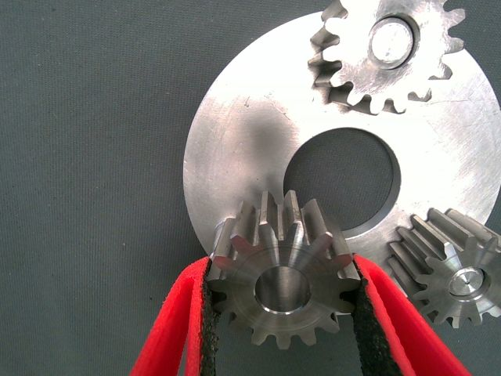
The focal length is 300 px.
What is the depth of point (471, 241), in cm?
10.2
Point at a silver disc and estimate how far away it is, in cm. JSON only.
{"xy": [263, 107], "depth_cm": 11.2}
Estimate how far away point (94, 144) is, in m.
0.127
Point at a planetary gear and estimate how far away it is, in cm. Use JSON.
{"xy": [282, 268], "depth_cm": 8.7}
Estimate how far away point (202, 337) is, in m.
0.068
